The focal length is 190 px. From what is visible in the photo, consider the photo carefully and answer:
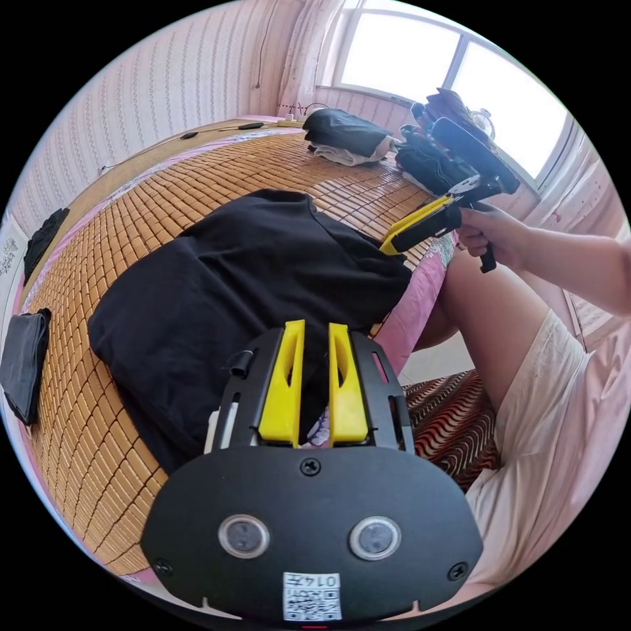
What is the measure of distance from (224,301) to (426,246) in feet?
1.441

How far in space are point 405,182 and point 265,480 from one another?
885 millimetres

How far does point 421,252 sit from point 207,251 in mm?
422

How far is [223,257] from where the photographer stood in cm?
23.7

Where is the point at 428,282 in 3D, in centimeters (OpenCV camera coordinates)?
(23.3, -8.4, 34.1)

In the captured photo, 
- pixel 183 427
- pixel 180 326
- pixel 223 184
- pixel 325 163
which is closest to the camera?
pixel 183 427

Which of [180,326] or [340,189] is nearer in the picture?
[180,326]

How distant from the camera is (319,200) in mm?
382

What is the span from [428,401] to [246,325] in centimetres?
51.7

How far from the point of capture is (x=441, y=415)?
33.8 cm

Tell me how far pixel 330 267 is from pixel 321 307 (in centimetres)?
6.6

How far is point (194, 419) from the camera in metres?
0.162

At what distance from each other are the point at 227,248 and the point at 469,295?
1.640 ft

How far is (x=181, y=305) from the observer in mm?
205

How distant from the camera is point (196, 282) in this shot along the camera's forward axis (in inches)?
8.70

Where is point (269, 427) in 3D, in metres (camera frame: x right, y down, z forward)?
(-0.018, 0.040, 0.062)

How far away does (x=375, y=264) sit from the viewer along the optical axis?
276 mm

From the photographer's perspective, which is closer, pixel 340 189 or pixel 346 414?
pixel 346 414

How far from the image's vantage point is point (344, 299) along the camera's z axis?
0.840 ft

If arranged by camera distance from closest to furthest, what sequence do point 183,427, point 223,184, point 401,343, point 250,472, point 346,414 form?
1. point 250,472
2. point 346,414
3. point 183,427
4. point 401,343
5. point 223,184

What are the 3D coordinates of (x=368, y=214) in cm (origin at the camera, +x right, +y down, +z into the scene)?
(12.0, -25.4, 38.4)

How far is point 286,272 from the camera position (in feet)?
0.831

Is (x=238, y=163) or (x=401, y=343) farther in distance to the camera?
(x=238, y=163)
